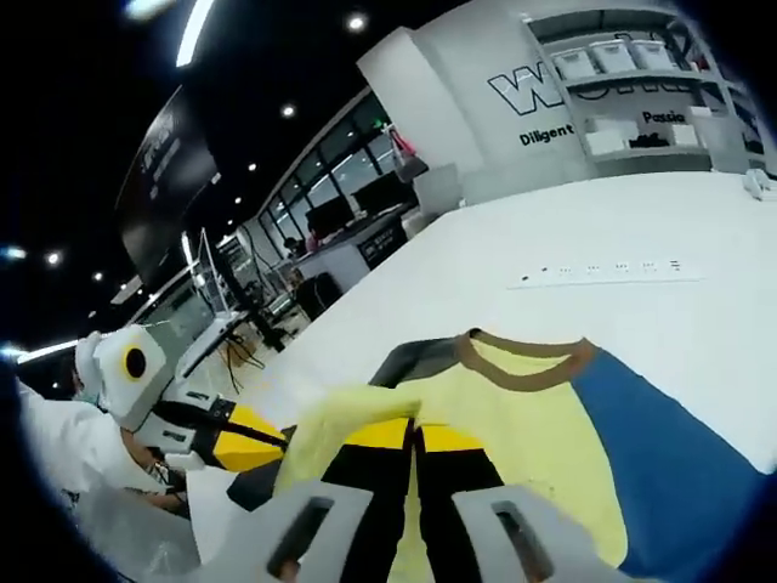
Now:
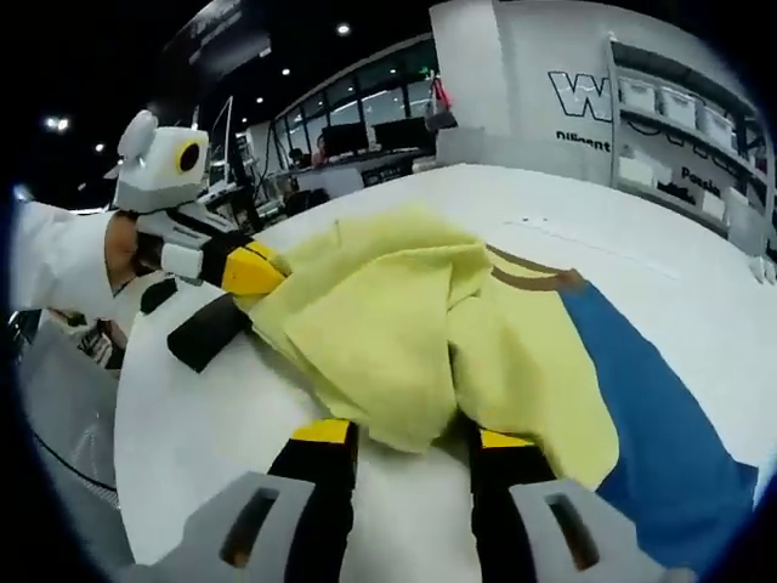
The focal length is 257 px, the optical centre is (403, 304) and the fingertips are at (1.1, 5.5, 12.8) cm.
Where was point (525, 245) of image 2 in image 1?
[530, 321]
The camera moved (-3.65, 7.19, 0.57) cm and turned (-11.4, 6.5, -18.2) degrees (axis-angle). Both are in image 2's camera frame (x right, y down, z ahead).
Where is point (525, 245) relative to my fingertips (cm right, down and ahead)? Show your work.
Same point in image 1: (530, 321)
Lens distortion: too large to triangulate
Depth by eye ≈ 27.0 cm
Right of the camera ≈ 14.1 cm
Down from the camera ≈ -6.8 cm
From the fingertips = (right, down, depth) - fingertips = (14.1, -6.8, 27.0) - (1.1, 5.5, 12.8) = (13.0, -12.3, 14.2) cm
Would the fingertips close on that exact spot? no
